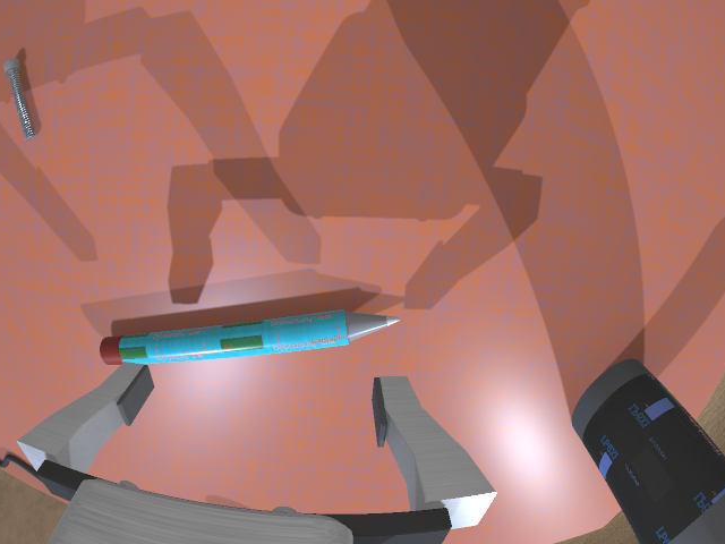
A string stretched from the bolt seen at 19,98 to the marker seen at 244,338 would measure 6 inches.
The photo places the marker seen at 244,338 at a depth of 5 inches.
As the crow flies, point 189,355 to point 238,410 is 2 inches.
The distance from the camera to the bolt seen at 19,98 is 3 inches.
